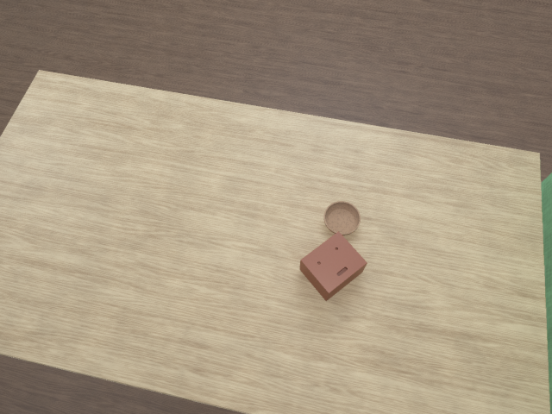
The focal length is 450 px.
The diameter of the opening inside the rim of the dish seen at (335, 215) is 7.5 centimetres.
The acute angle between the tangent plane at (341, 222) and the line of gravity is 90°.
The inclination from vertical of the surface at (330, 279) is 90°.
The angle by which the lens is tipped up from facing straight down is 26°.
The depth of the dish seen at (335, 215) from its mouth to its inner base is 1.7 centimetres.
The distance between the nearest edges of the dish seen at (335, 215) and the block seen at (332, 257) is 1.2 centimetres.
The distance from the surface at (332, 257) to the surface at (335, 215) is 13.6 centimetres.
